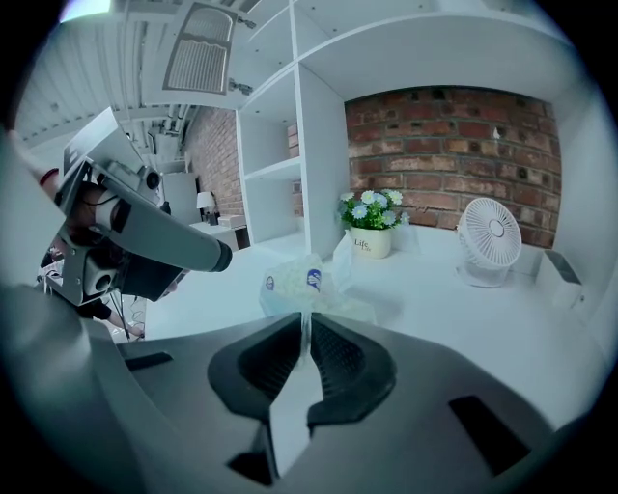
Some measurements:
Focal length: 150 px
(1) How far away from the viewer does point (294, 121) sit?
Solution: 19.2 inches
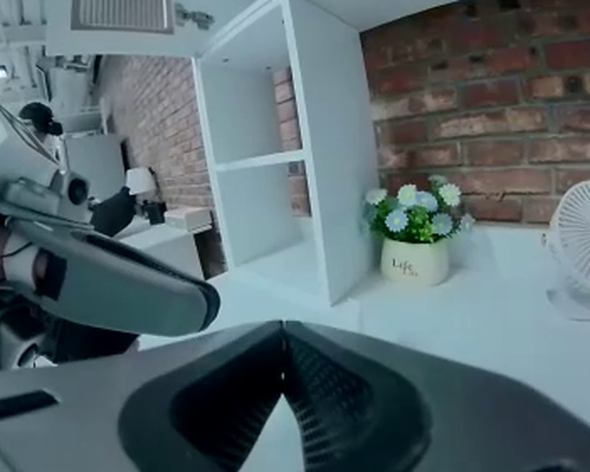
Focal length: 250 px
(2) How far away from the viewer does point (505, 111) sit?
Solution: 14.7 inches
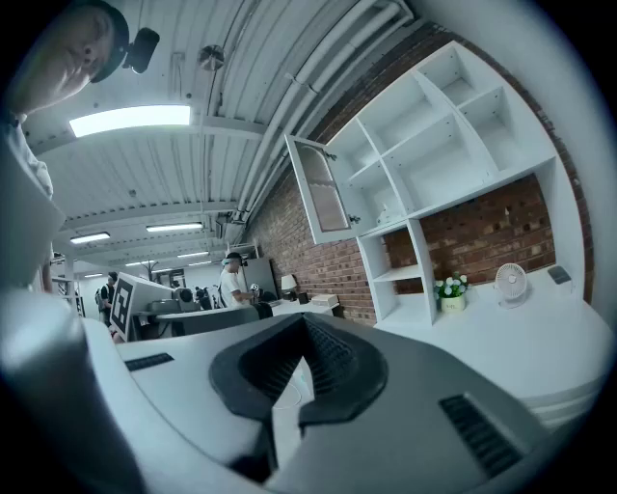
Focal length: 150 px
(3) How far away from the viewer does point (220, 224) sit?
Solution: 132.4 inches
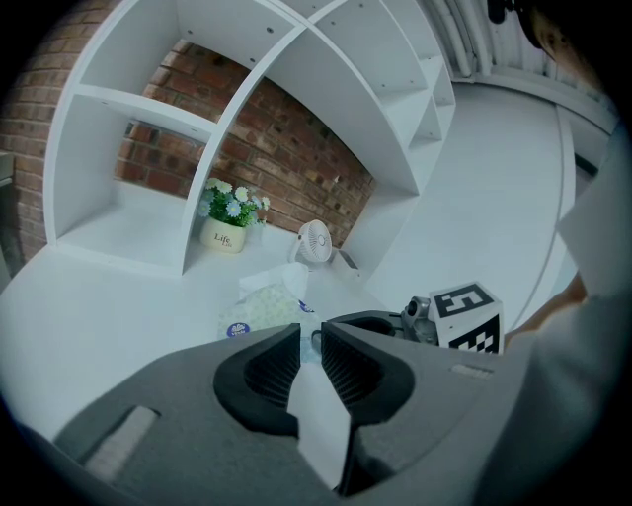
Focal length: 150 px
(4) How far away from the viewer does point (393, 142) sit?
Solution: 14.1 inches
